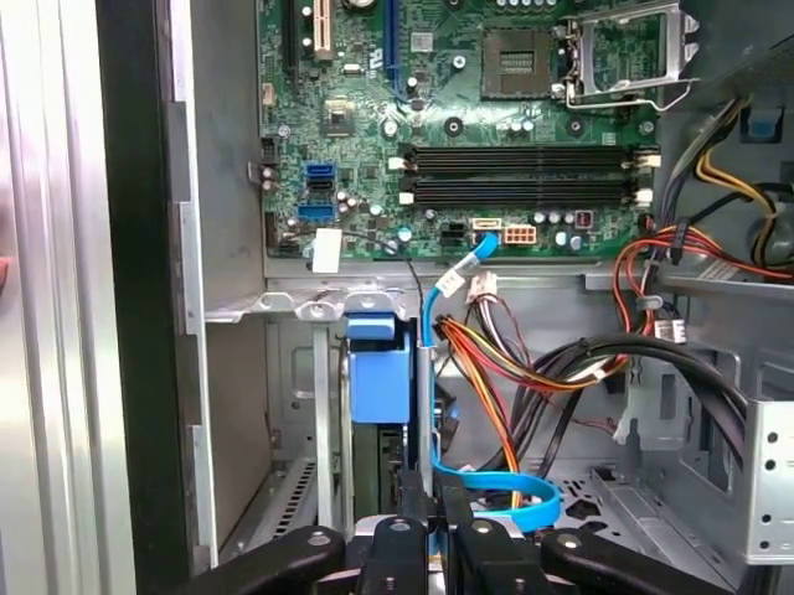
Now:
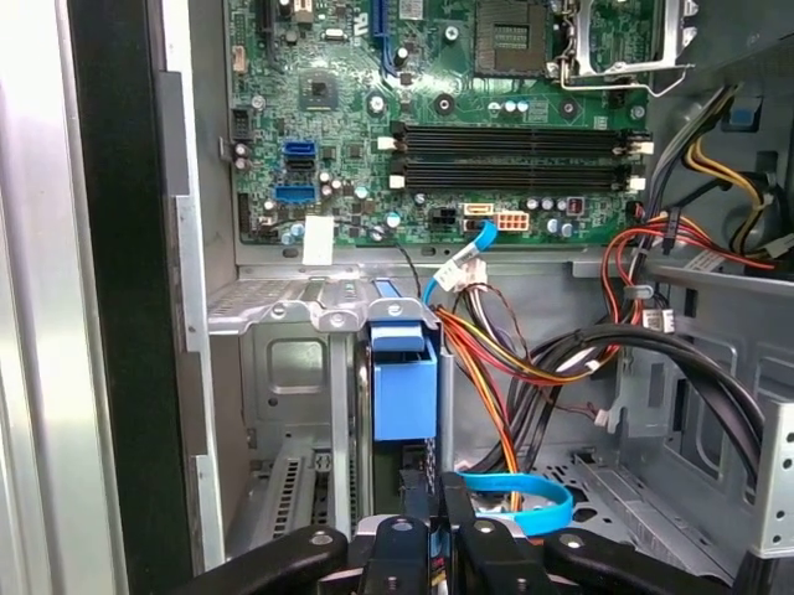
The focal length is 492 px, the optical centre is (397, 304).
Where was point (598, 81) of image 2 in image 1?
[604, 99]
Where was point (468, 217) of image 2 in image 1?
[477, 231]
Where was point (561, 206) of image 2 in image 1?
[569, 219]
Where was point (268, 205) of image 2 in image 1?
[291, 222]
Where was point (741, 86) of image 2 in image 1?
[752, 97]
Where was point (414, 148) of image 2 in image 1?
[425, 167]
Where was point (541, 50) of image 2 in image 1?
[546, 73]
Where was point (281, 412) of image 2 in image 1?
[302, 415]
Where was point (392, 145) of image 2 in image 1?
[402, 165]
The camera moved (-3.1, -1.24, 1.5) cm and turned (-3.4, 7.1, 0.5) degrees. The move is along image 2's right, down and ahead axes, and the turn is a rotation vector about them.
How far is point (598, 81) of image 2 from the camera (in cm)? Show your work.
Match in image 1: (604, 99)
Lens distortion: small
With the camera's turn undone = (604, 99) rotated by (3.4, -7.1, -0.5) degrees = (538, 72)
Shift in x = 538 - 598 = -60 px
Pixels from centre = 538 - 397 = 141 px
Depth = (focal length * move right - pixels from centre * move ahead) / shift = (492 * (-3.1) - 141 * 1.5) / (-60) = (-1525.2 - 211.5) / (-60) = -1736.7 / (-60) = 28.9 cm
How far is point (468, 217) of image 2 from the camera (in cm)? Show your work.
Match in image 1: (477, 231)
Lens distortion: small
With the camera's turn undone = (477, 231) rotated by (3.4, -7.1, -0.5) degrees = (415, 201)
Shift in x = 415 - 468 = -53 px
Pixels from centre = 415 - 397 = 18 px
Depth = (focal length * move right - pixels from centre * move ahead) / shift = (492 * (-3.1) - 18 * 1.5) / (-53) = (-1525.2 - 27) / (-53) = -1552.2 / (-53) = 29.3 cm
